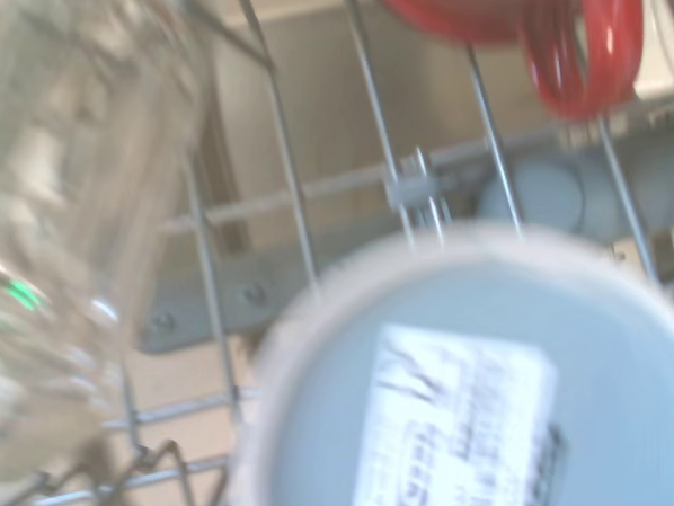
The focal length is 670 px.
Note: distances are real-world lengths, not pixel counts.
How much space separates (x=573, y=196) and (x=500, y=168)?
0.081ft

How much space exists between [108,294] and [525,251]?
2.91 inches

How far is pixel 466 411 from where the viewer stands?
0.361 ft

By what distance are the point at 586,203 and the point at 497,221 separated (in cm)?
2.8

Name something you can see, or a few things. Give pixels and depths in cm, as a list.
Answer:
- white sticker [453, 433]: 11.0 cm

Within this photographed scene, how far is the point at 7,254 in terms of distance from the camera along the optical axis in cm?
10.8

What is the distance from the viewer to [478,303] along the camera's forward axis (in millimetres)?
112

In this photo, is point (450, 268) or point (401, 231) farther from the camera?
point (401, 231)

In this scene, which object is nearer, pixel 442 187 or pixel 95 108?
pixel 95 108

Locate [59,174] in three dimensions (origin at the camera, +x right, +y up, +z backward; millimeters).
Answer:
(-49, 14, -121)

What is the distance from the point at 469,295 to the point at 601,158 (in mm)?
129

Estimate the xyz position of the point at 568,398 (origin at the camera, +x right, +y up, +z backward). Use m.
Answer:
(0.038, -0.024, -0.110)

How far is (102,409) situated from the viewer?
12.4cm

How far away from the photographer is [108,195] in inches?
5.10

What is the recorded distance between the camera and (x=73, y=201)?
0.121 metres

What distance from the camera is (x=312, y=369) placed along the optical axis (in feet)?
0.358

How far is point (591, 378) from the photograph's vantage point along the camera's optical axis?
11.0 cm
